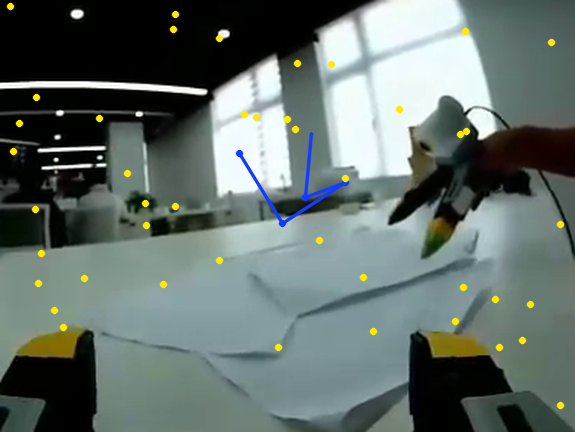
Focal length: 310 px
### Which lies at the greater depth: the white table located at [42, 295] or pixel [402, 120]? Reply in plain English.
Pixel [402, 120], by depth.

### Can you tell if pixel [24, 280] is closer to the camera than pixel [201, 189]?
yes

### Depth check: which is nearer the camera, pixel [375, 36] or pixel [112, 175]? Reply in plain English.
That's pixel [375, 36].

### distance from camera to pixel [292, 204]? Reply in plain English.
Roughly 10.1 feet.

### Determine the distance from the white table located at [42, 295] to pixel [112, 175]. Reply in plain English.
Best guess: 18.1 feet.

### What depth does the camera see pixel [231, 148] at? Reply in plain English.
15.0 feet, roughly.

